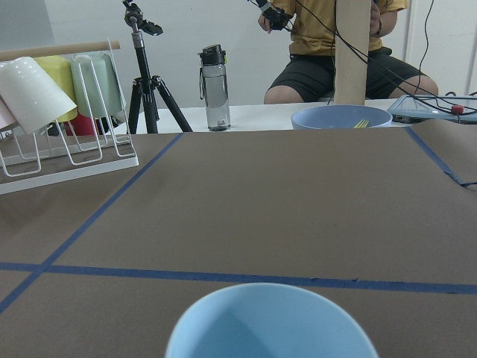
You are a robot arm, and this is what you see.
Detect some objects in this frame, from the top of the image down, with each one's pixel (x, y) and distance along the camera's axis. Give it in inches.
yellow cup: [59, 68], 19.4 in
clear water bottle: [213, 82], 37.5 in
black tripod: [144, 86], 30.7 in
white cup: [35, 100], 17.2 in
light blue tray: [406, 109], 37.7 in
blue bowl: [337, 115], 30.8 in
white cup: [7, 121], 17.2 in
yellow fork: [364, 123], 29.6 in
white dish rack: [39, 159], 19.6 in

